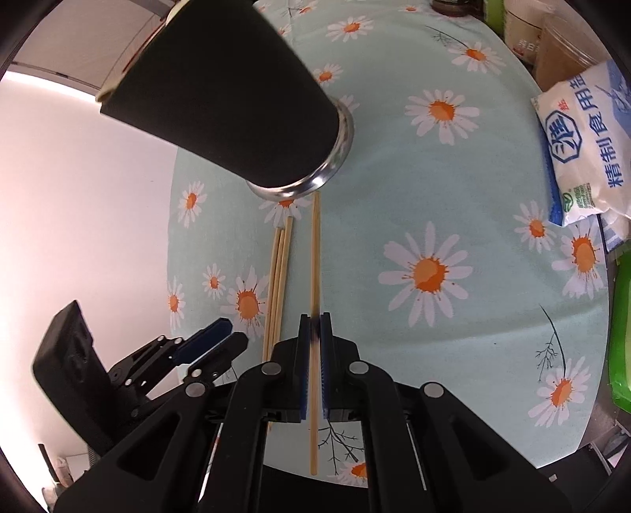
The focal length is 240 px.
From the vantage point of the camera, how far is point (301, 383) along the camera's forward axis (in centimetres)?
7.6

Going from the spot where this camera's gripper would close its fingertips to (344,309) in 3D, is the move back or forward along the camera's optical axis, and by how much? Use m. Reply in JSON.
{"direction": "forward", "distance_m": 0.046}

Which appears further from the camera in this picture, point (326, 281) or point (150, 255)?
point (150, 255)

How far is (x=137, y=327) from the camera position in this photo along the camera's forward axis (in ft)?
3.590

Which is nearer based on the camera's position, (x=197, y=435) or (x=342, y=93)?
(x=197, y=435)

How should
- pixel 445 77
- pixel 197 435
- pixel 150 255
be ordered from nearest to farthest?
pixel 197 435, pixel 445 77, pixel 150 255

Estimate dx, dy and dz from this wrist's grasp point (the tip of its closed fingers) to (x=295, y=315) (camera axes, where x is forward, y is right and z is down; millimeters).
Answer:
(65, -15, 7)

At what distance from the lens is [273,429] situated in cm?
19.4

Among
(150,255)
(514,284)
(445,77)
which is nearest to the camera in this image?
(514,284)

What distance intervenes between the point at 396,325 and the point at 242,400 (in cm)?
12.4

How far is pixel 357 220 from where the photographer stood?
6.97 inches

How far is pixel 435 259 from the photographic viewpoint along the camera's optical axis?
0.489 feet

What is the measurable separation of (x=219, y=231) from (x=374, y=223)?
0.531 ft

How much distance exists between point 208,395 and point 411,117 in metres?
0.220

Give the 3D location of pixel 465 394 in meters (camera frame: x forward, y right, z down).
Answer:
(0.127, 0.108, 0.093)

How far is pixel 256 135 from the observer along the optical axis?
129 millimetres

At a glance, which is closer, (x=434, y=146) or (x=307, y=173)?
(x=434, y=146)

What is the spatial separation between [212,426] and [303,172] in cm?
17.7

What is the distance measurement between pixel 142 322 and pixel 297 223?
1.407m

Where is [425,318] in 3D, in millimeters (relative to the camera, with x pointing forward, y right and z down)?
(149, 76, 38)

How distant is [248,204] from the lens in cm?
22.8

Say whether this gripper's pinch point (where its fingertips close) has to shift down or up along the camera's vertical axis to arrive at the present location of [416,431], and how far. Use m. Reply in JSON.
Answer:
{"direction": "down", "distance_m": 0.018}

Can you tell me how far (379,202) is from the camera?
0.170 m

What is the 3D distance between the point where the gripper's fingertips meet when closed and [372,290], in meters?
0.059

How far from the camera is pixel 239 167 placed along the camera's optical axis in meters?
0.163

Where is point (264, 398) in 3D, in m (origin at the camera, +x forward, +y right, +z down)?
(0.066, -0.015, 0.042)

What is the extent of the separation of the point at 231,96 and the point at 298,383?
5.23 inches
